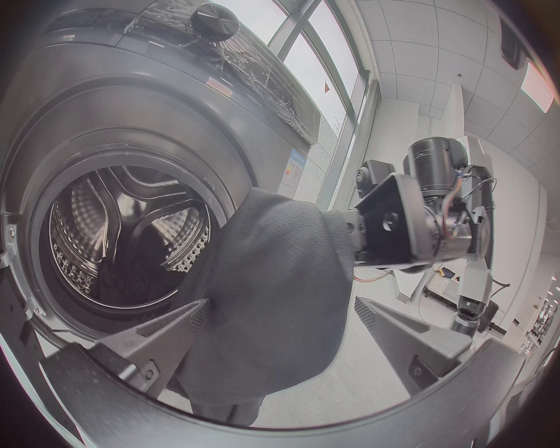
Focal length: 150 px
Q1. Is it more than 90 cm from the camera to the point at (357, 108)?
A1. Yes

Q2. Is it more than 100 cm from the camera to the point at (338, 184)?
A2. Yes

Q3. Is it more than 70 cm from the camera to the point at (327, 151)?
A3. Yes

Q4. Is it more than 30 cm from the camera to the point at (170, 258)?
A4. Yes

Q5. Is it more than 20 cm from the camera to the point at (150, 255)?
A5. Yes

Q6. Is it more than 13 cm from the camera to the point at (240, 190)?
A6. Yes

